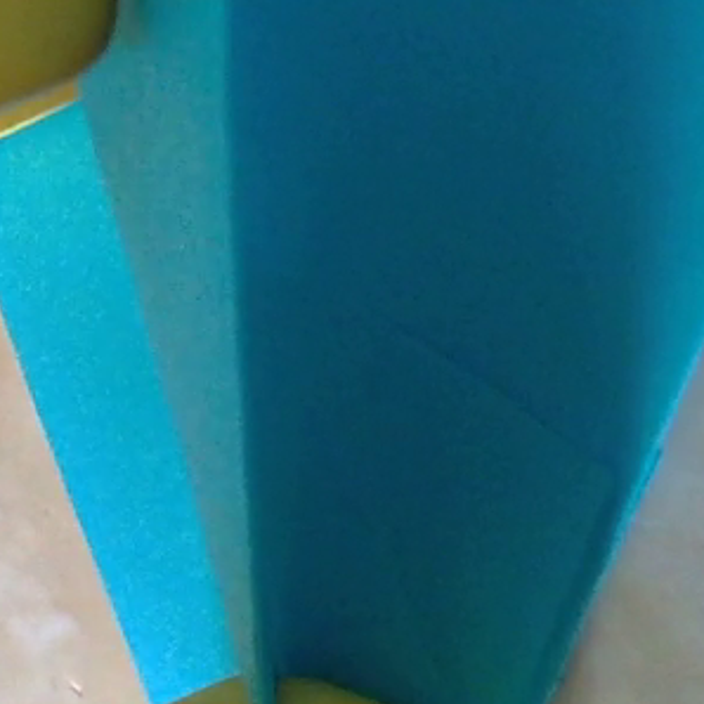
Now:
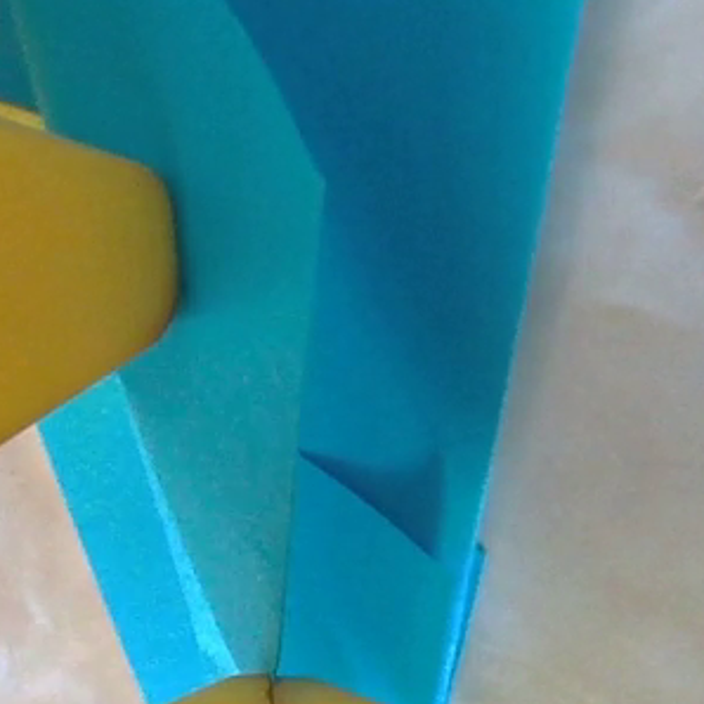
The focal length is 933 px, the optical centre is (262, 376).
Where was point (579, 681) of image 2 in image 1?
out of view
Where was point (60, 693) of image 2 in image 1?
[5, 593]
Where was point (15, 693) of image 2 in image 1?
out of view
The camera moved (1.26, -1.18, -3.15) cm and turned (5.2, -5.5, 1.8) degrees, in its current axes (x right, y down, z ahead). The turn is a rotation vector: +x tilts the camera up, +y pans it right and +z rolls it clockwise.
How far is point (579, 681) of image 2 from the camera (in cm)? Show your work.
Same point in image 1: out of view, so can't triangulate
Depth ~ 8.9 cm
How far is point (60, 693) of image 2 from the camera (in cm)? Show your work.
Same point in image 1: (5, 593)
Lens distortion: small
Without the rotation = (5, 593) rotated by (-5.2, 5.5, -1.8) degrees = (102, 685)
Parallax in x = 102 - 60 = 42 px
Pixels from centre = 102 - 262 = -160 px
Depth = (focal length * move right - pixels from centre * move ahead) / parallax = (933 * 1.26 - (-160) * (-3.15)) / 42 = (1175.58 - 504) / 42 = 671.58 / 42 = 16.0 cm
